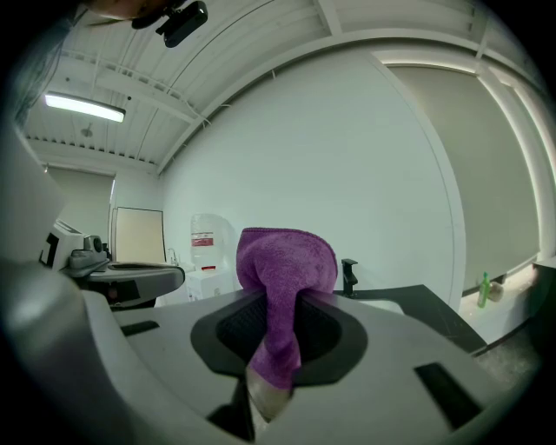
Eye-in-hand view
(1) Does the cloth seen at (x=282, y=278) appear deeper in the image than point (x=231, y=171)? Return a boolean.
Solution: False
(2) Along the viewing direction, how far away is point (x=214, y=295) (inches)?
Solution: 33.6 inches
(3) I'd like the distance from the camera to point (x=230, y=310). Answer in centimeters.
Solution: 6.0 centimeters
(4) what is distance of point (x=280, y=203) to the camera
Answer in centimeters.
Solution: 87.2 centimeters
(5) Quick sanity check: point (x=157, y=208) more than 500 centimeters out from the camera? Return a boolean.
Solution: False
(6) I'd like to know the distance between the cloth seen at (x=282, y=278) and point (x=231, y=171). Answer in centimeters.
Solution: 124.8 centimeters
